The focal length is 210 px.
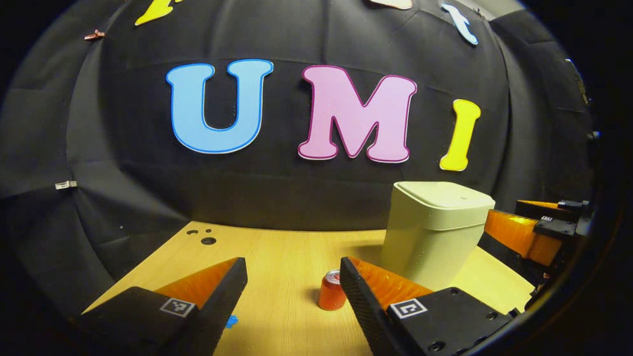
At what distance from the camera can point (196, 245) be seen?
1.843ft

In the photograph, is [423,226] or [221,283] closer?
[221,283]

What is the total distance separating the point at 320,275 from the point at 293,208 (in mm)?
270

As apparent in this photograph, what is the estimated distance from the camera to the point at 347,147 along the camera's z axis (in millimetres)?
600

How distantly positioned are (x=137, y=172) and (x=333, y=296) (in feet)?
2.51

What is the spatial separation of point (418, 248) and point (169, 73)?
85.3 cm

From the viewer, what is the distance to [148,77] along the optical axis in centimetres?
42.8

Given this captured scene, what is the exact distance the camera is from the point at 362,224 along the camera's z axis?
71.4cm

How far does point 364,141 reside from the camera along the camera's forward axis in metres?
0.60

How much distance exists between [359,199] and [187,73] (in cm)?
73.1

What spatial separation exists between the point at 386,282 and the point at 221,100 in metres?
0.61

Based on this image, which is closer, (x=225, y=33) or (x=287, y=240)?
(x=225, y=33)

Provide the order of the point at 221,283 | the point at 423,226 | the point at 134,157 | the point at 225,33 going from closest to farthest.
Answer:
the point at 221,283
the point at 423,226
the point at 225,33
the point at 134,157

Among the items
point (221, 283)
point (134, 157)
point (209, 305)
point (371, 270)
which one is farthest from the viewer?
point (134, 157)

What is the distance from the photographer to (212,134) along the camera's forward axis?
52.9 centimetres

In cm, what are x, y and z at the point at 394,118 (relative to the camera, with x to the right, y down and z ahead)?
(25.3, -20.8, 59.0)

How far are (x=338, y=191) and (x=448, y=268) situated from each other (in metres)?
0.43

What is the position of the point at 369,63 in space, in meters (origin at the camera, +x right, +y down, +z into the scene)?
(0.180, -0.399, 0.529)

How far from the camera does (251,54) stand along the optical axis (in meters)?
0.48

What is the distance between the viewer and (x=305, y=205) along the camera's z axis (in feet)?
2.21

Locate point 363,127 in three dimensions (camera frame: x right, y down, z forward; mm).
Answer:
(145, -170, 587)

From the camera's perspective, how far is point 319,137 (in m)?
0.58
